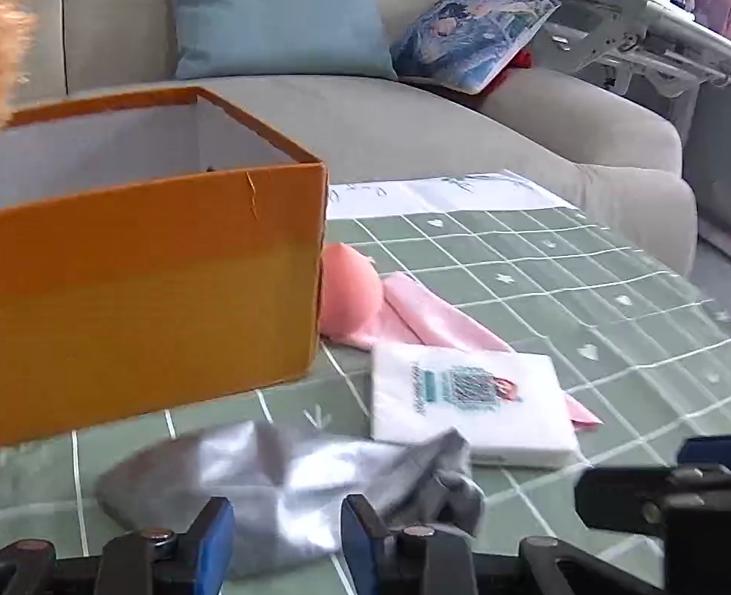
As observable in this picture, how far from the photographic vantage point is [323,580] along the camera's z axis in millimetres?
187

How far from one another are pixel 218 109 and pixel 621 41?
114.3cm

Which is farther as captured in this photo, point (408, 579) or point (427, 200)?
point (427, 200)

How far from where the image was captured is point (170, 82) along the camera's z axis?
0.905m

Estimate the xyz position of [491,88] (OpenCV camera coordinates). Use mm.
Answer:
(253, -410, 1033)

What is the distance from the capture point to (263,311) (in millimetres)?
249

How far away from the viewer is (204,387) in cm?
25.5

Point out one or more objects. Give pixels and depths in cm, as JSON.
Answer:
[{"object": "white folded pack", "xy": [469, 400], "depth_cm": 25.9}, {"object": "cluttered desk", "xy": [661, 5], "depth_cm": 90.6}, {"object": "crumpled silver-grey cloth", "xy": [284, 482], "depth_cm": 19.0}, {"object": "orange box", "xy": [88, 292], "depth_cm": 20.0}]

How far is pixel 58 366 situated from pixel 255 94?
687mm

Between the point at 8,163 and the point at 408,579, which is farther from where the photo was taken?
the point at 8,163

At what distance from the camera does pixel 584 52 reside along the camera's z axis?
125.0 cm

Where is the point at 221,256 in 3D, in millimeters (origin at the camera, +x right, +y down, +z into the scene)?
(-58, -17, 224)

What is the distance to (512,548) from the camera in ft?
0.685

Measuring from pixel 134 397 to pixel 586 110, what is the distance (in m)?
0.905

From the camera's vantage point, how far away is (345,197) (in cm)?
51.1

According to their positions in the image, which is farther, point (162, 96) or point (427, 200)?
point (427, 200)

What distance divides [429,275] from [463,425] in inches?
6.65

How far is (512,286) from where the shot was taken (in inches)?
15.88
